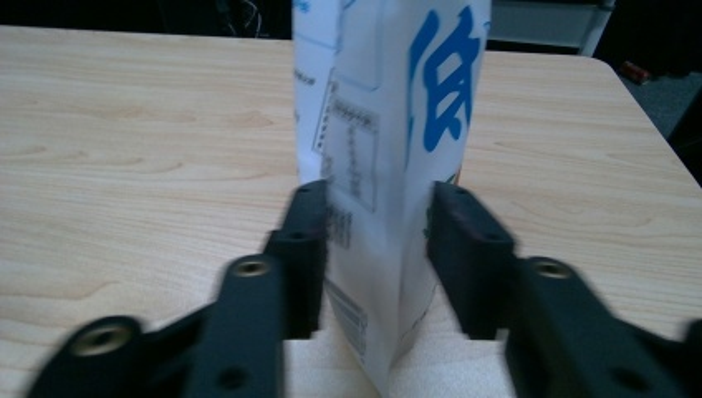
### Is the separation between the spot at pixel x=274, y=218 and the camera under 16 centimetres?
Nope.

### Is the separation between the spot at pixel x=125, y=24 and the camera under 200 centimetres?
Yep.

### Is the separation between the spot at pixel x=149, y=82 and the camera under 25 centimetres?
Nope.

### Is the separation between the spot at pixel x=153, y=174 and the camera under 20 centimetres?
Nope.

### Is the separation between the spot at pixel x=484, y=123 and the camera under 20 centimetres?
Nope.

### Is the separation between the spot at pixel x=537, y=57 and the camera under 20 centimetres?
Nope.

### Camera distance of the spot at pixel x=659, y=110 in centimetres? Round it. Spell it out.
One hundred thirty-four centimetres.

